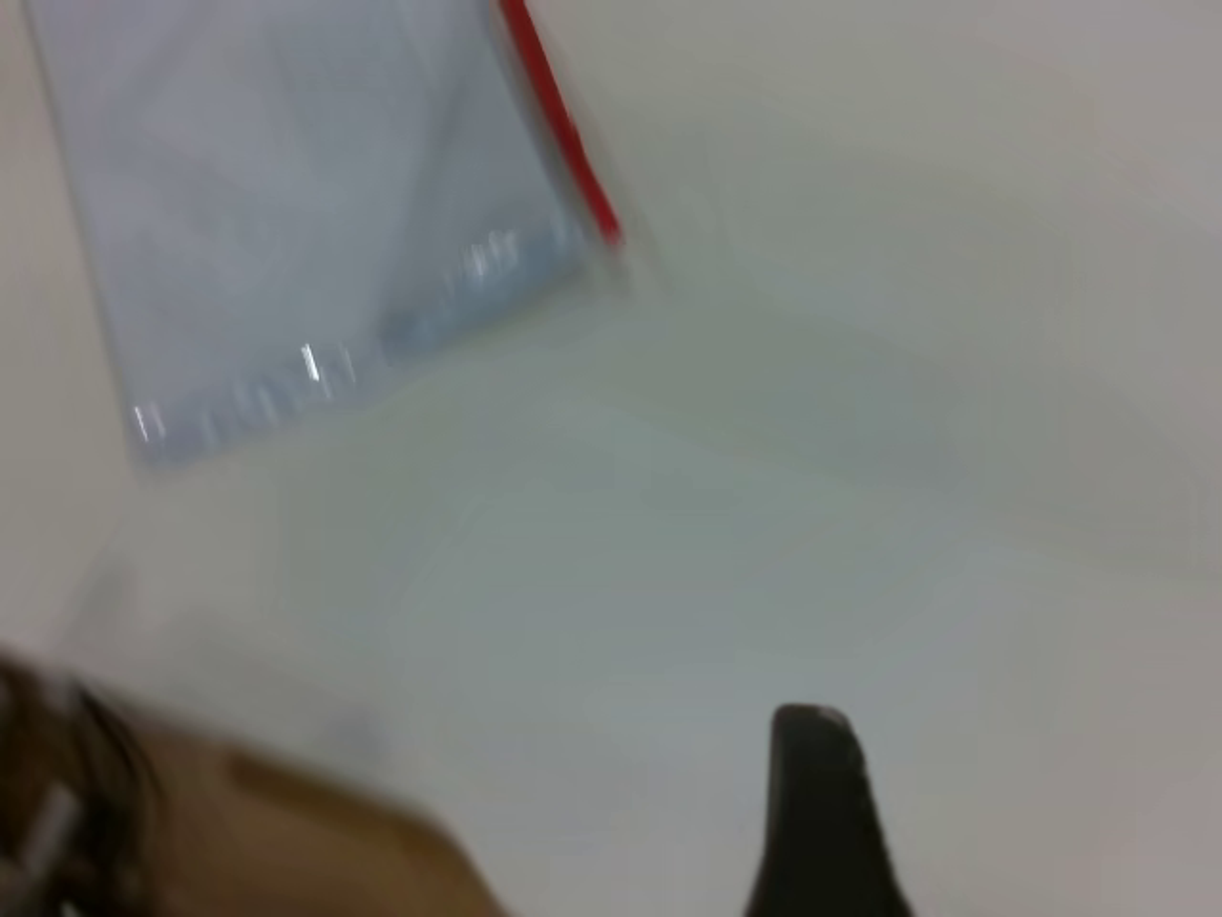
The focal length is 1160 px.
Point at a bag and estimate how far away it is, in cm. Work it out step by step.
Position in the image: (308, 209)
Edge pixels: (83, 235), (565, 116)
Span in the image = sqrt((565 - 83)^2 + (235 - 116)^2) = 496 px
Real span ≈ 23.7 cm
Depth = focal length * real span / span in the image = 1160 * 23.7 / 496 = 55.4 cm
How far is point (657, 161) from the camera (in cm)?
53.7
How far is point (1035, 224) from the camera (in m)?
0.506
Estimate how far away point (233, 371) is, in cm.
52.4
